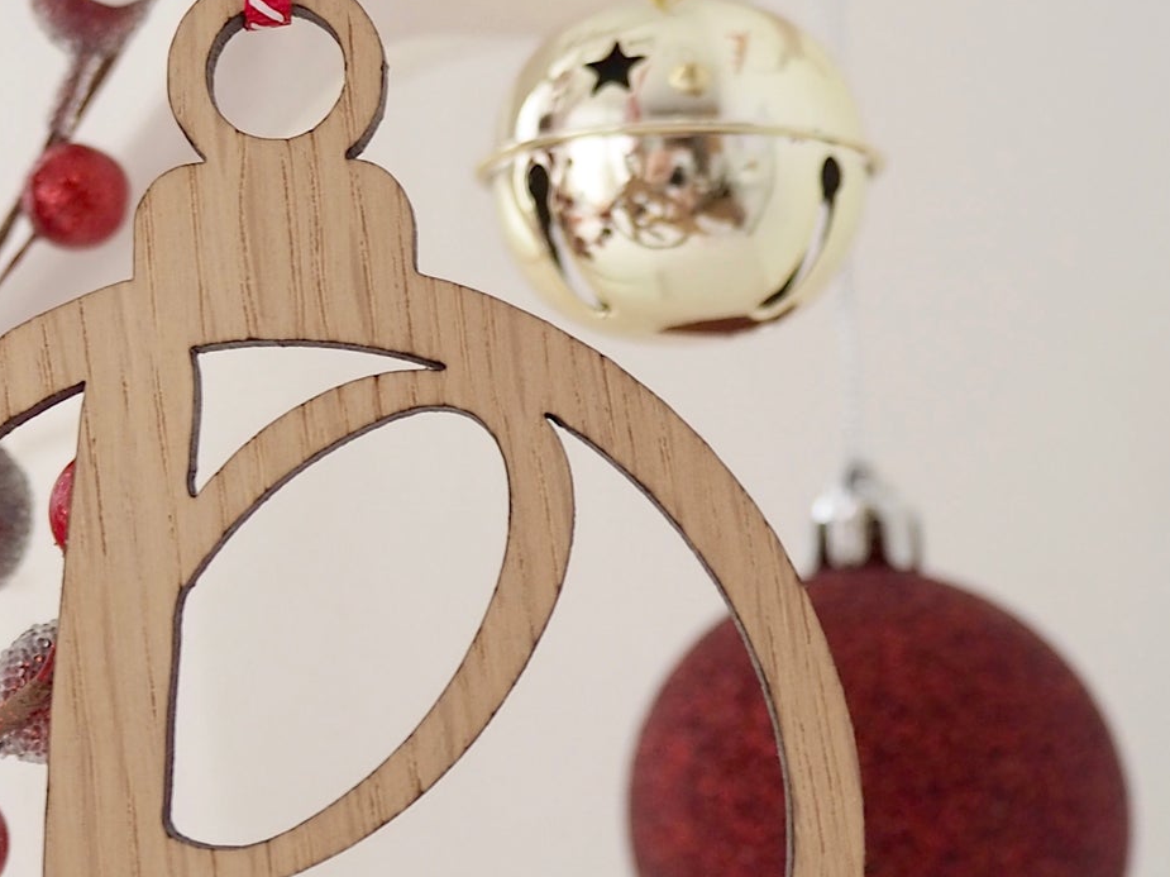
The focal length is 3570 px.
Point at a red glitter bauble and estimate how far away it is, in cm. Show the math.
Location: (932, 815)
Edge pixels: (636, 753), (1123, 876)
Apparent span = sqrt((1123 - 636)^2 + (876 - 753)^2) = 502 px
True span: about 4.5 cm
Distance = focal length * true span / apparent span = 3570 * 4.5 / 502 = 32.0 cm
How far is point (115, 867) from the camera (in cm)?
20.9
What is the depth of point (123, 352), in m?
0.210
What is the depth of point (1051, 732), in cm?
32.2
